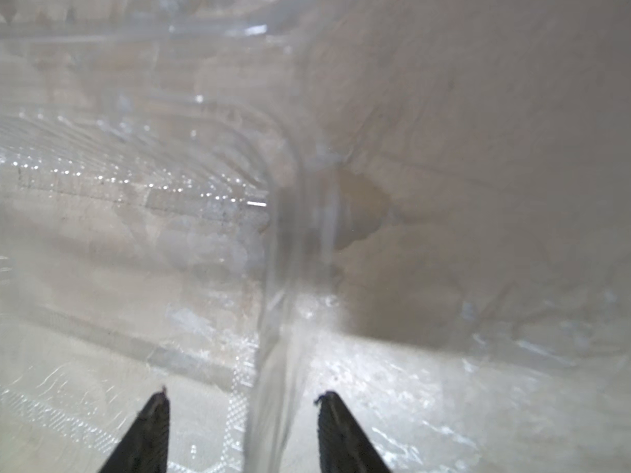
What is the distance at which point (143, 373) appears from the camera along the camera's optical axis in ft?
0.477

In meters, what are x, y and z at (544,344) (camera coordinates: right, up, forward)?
(0.060, -0.027, 0.111)

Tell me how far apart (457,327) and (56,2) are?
16.9cm

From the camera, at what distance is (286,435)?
0.138m

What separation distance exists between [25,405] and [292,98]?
8.39 inches

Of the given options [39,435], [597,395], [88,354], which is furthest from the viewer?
[39,435]

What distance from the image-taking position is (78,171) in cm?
12.4

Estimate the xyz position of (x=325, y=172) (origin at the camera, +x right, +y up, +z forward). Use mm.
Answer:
(2, 18, 108)

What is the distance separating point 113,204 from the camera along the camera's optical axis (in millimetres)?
125

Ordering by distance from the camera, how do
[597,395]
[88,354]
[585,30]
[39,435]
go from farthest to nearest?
[39,435] → [88,354] → [597,395] → [585,30]

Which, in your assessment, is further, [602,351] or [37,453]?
[37,453]

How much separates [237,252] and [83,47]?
0.090m

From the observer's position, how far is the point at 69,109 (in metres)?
0.117

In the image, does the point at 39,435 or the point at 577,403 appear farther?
the point at 39,435

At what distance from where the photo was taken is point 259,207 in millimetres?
115

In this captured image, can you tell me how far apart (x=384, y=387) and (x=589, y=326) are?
0.185 ft

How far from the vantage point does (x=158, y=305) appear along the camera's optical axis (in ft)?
0.438

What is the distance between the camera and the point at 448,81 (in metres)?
0.097

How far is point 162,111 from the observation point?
111mm

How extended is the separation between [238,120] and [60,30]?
0.252 feet

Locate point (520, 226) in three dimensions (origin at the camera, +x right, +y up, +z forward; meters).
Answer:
(0.052, 0.003, 0.104)

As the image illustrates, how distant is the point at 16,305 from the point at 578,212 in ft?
0.733
